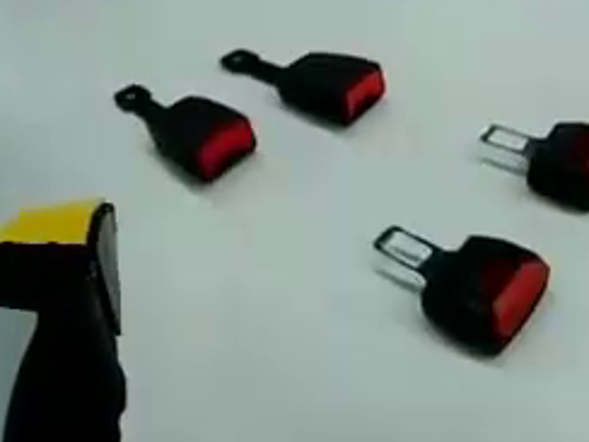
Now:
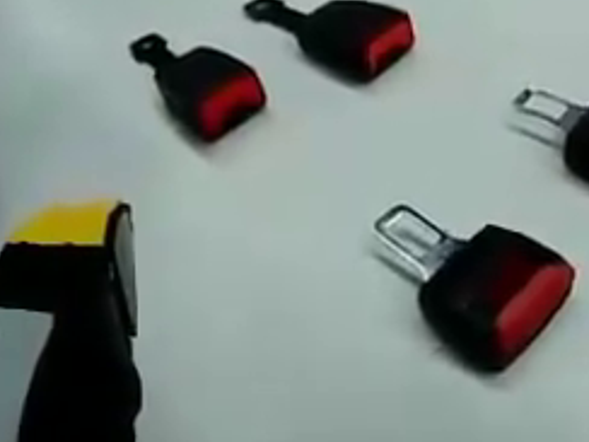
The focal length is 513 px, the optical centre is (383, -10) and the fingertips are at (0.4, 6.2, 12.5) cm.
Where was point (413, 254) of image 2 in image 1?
[411, 266]
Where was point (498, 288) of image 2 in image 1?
[489, 284]
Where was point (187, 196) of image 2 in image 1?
[187, 231]
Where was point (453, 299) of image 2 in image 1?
[453, 295]
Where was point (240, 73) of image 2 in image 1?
[231, 119]
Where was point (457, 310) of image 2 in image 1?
[458, 302]
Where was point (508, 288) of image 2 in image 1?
[498, 283]
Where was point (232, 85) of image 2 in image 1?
[225, 130]
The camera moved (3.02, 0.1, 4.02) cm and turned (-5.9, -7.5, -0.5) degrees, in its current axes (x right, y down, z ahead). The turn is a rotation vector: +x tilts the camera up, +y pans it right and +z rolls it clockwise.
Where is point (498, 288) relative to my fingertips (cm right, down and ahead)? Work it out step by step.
In image 1: (489, 284)
Lens distortion: too large to triangulate
Depth by eye ~ 16.1 cm
Right of the camera ~ 4.2 cm
Down from the camera ~ 10.9 cm
Offset = (right, down, depth) - fingertips = (4.2, 10.9, 16.1) - (0.4, 6.2, 12.5) = (3.8, 4.7, 3.6) cm
Between the fingers? no
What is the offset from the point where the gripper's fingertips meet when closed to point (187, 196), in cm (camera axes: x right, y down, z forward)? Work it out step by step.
In image 1: (187, 231)
Lens distortion: large, but it has little effect on this depth
Corrected for the turn = (187, 231) rotated by (5.9, 7.5, 0.5) degrees = (265, 160)
Shift in x = 265 - 187 = 78 px
Pixels from centre = 265 - 383 = -118 px
Depth = (focal length * move right - pixels from centre * move ahead) / shift = (513 * 3.02 - (-118) * 4.02) / 78 = (1549.26 - (-474.36)) / 78 = 2023.62 / 78 = 25.9 cm
Right of the camera ~ -11.2 cm
Down from the camera ~ 11.7 cm
Offset = (right, down, depth) - fingertips = (-11.2, 11.7, 25.9) - (0.4, 6.2, 12.5) = (-11.6, 5.5, 13.4) cm
Between the fingers? no
